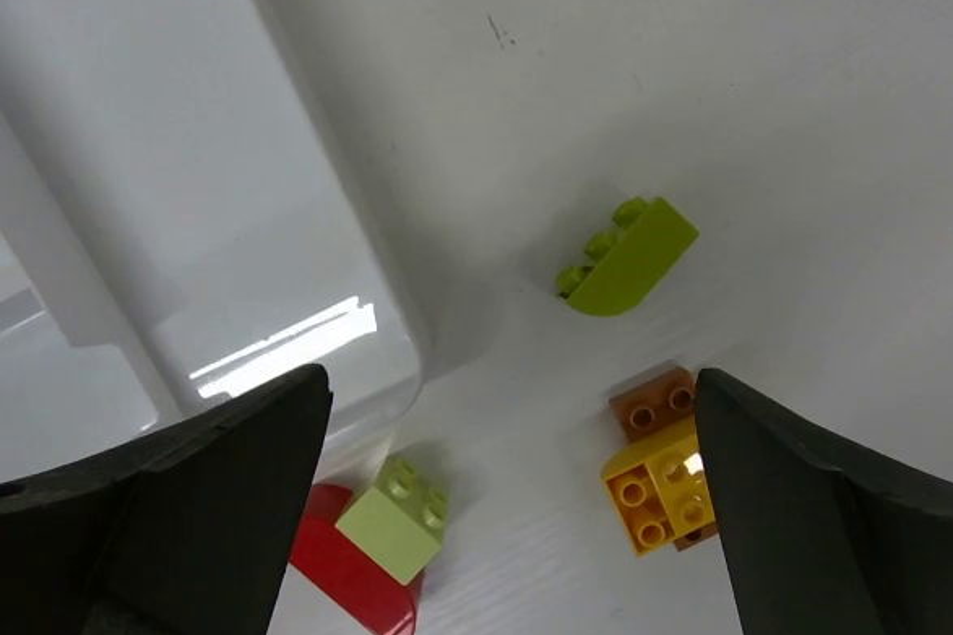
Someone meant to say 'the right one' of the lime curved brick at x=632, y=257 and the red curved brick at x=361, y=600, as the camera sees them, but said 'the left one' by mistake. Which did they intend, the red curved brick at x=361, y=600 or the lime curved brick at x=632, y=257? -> The lime curved brick
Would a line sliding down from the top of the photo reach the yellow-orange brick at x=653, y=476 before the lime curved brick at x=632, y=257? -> No
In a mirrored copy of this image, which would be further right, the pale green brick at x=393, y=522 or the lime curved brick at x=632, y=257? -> The pale green brick
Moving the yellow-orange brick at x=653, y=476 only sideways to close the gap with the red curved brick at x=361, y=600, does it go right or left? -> Left
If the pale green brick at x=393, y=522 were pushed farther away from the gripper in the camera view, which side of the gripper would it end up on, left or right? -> Left
